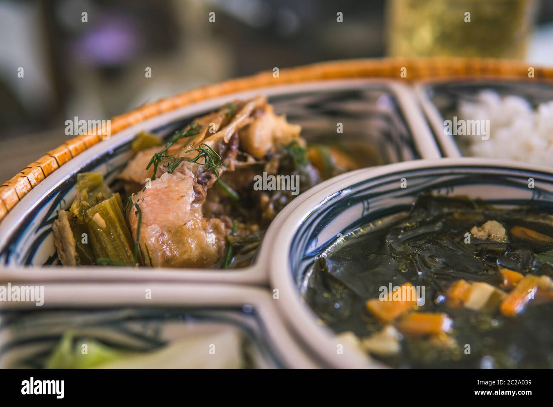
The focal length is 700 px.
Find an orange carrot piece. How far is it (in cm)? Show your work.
Location: (425, 324)
Edge pixels: (395, 324), (452, 322)
Apparent size = sqrt((452 - 395)^2 + (324 - 322)^2) = 57 px
Real size: about 1.9 cm
Distance from the camera = focal length * real size / apparent size = 700 * 1.9 / 57 = 23.3 cm
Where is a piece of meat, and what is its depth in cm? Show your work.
Location: (176, 224)
Edge pixels: (149, 184), (205, 267)
Apparent size = sqrt((205 - 149)^2 + (267 - 184)^2) = 100 px
Real size: about 4.0 cm
Distance from the camera = focal length * real size / apparent size = 700 * 4.0 / 100 = 28.0 cm
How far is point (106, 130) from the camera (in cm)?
31.9
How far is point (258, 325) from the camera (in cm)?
22.2
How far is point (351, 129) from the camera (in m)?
0.391
